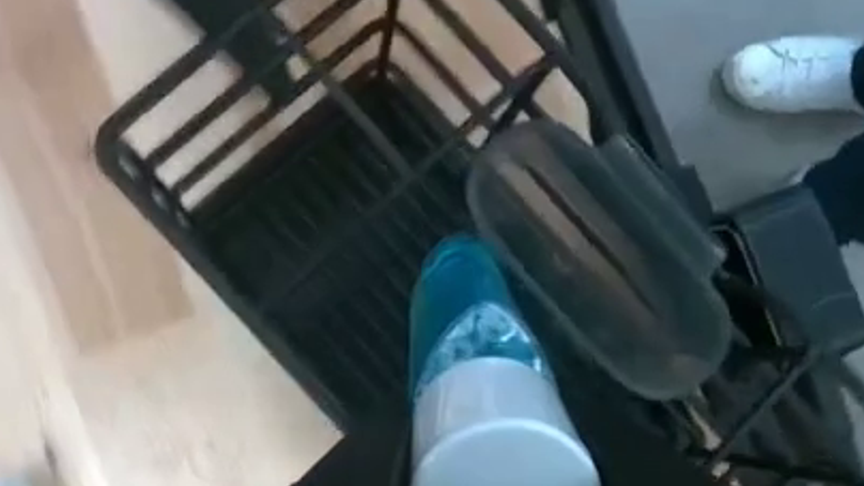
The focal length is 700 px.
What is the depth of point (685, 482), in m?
0.075
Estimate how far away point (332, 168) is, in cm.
21.2
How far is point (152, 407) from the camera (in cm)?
21.1
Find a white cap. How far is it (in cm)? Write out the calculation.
Pixel: (503, 472)
Edges: (413, 474), (597, 474)
Size in the image = 597 - 413 = 184 px
Physical size ≈ 2.1 cm
Distance from the camera = focal length × physical size / size in the image = 700 × 2.1 / 184 = 8.0 cm
